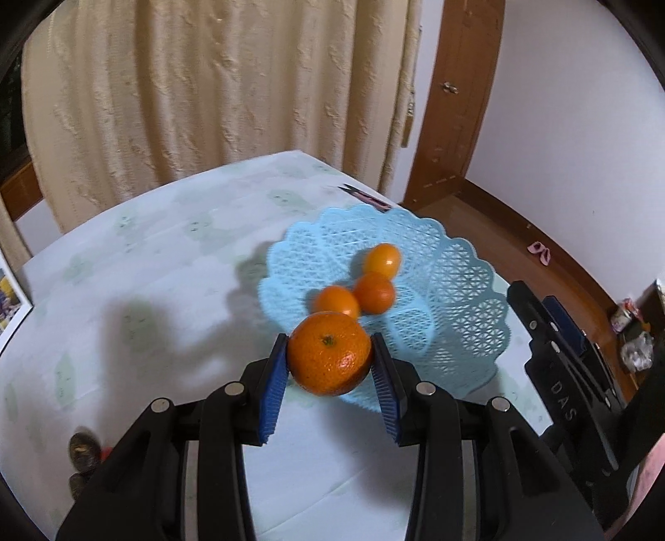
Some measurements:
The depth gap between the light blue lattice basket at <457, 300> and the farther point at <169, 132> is 6.9 inches.
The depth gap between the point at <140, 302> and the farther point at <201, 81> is 8.3 inches.
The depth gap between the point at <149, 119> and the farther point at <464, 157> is 54.3 inches.
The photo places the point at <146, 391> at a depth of 6.3 inches.
